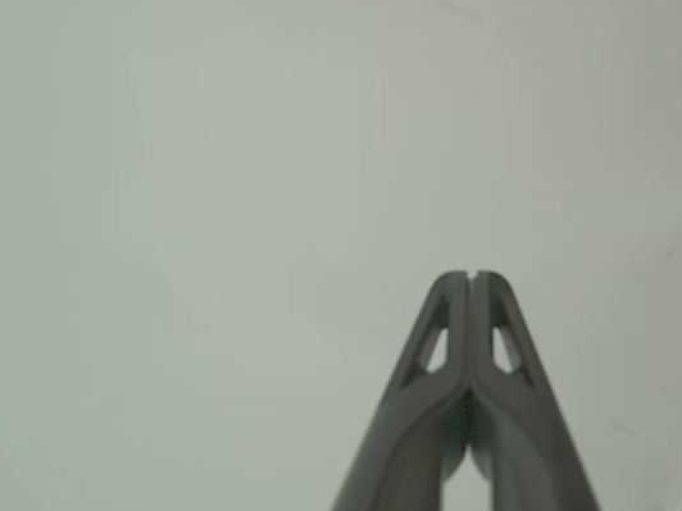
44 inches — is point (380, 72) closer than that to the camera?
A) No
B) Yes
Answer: B
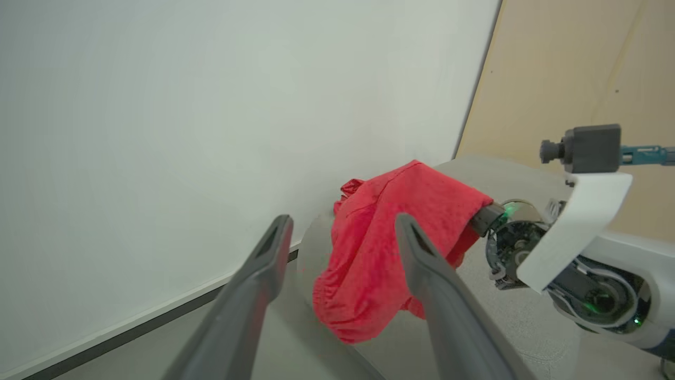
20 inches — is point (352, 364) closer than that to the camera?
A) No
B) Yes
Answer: A
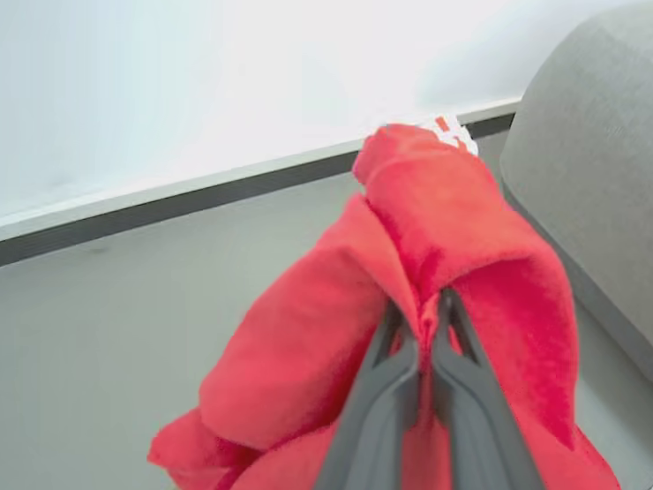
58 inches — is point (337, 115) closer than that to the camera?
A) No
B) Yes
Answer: B
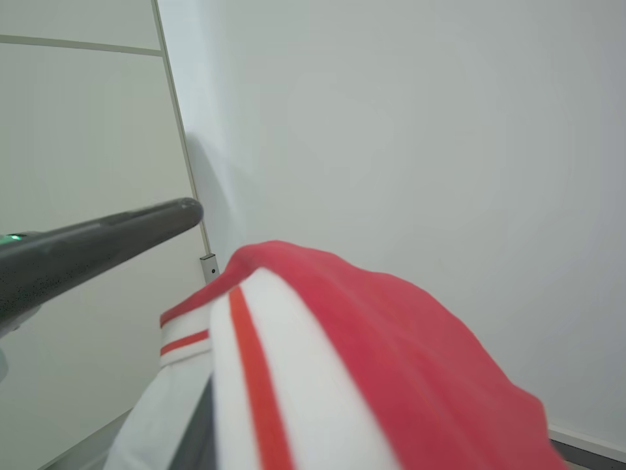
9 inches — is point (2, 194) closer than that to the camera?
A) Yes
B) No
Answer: B
